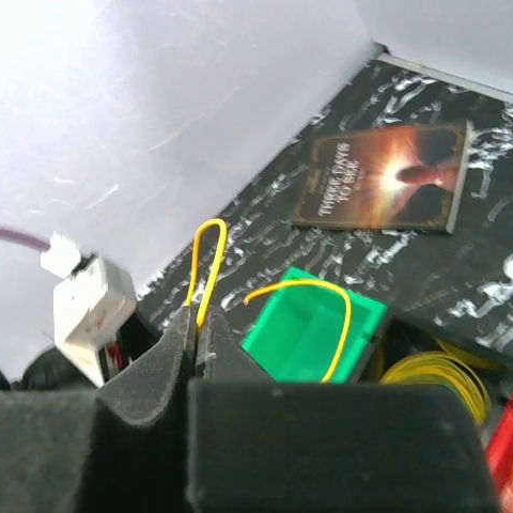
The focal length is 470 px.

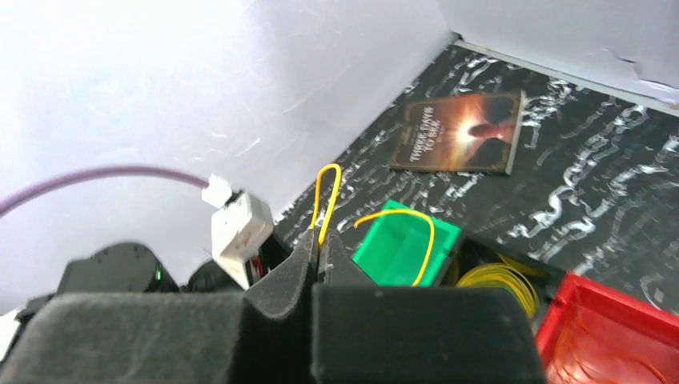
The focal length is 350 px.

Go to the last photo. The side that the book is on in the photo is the right.
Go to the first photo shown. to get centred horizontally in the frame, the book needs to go left.
